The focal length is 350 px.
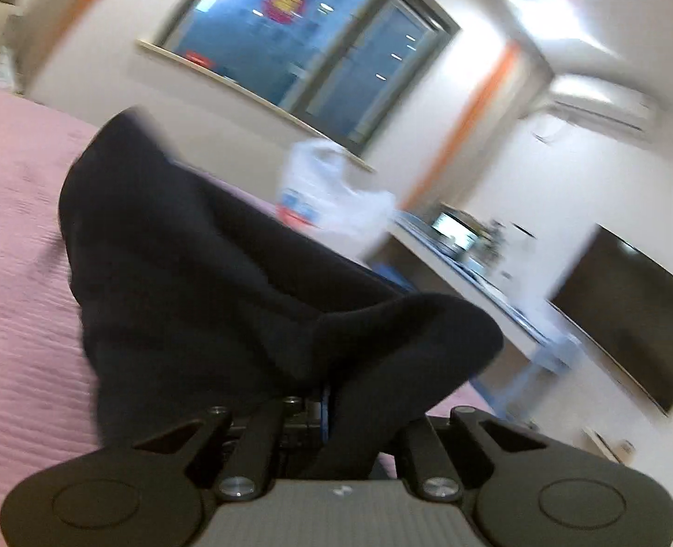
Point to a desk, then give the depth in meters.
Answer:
(505, 306), 1.485 meters

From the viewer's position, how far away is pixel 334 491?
5.7 cm

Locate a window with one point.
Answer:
[305,50]

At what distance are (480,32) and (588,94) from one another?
890 mm

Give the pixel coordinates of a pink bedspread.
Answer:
(12, 269)

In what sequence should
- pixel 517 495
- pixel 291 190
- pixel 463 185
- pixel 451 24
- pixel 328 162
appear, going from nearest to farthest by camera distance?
pixel 517 495
pixel 291 190
pixel 328 162
pixel 451 24
pixel 463 185

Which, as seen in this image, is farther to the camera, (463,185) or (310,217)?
(463,185)

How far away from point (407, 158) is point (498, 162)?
0.733 metres

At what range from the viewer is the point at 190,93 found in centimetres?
155.5

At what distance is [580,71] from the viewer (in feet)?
5.826

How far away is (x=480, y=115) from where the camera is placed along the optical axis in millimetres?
2129

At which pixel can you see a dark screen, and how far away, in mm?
[635, 310], 1236 mm

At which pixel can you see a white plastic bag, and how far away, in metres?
(328, 200), 1.151 metres

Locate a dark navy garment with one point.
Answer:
(188,269)

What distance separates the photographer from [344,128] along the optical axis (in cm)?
209.2

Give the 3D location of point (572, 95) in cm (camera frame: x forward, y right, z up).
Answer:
(184.4, 170.7, 134.2)

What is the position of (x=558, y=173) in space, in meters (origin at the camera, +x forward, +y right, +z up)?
(1.896, 1.465, 0.694)

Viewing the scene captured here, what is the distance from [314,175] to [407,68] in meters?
1.463

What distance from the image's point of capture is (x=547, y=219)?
6.121 ft

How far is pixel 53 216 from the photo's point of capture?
42.5cm

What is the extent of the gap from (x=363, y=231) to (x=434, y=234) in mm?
1318

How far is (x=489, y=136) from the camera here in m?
2.219

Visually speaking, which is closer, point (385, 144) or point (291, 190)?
point (291, 190)
